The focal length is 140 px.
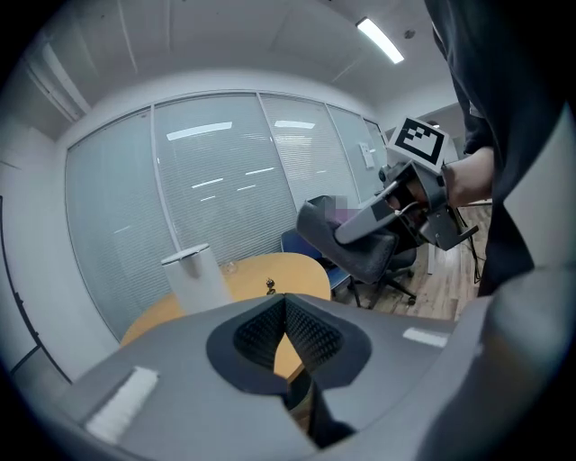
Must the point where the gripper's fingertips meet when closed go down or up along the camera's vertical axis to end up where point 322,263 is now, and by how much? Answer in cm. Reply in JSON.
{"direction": "down", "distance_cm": 24.8}

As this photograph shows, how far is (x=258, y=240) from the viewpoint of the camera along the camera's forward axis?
46.84 inches

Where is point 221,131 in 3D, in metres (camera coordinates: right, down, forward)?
(-0.607, -0.911, 1.038)

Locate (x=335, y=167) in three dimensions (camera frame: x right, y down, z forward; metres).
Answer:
(0.646, -0.825, 1.677)

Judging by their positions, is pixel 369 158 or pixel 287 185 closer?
pixel 287 185

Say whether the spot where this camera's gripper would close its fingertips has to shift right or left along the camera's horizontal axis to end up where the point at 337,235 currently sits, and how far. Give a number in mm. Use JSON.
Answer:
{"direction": "right", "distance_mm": 60}

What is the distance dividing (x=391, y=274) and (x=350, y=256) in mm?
1518

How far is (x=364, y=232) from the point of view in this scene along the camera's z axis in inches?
5.98

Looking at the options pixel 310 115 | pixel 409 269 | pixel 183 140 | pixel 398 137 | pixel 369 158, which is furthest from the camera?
pixel 369 158

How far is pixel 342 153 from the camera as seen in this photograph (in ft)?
5.852

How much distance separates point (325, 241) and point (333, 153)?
6.317ft

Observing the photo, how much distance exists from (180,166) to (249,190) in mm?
632

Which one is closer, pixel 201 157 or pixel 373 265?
pixel 373 265

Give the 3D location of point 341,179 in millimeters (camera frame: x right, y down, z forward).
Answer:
(743, -680, 1723)

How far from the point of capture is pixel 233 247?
1.089 m

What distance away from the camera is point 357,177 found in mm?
1920

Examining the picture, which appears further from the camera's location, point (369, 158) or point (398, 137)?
point (369, 158)

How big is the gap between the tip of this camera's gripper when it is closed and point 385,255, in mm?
124

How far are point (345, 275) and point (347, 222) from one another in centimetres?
96.6

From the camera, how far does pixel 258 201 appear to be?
3.927 feet

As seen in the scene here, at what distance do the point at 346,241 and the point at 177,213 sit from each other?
118.5 centimetres

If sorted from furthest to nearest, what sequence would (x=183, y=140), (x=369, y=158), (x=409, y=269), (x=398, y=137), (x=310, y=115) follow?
(x=369, y=158)
(x=310, y=115)
(x=409, y=269)
(x=183, y=140)
(x=398, y=137)

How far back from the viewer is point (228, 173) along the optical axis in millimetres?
1075

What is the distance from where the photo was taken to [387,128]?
8.956 feet

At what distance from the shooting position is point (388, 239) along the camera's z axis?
0.146 metres

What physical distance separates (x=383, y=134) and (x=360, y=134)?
1562 millimetres

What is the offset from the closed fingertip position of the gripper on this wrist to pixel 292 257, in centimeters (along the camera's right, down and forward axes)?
(2.5, 10.9, 65.0)
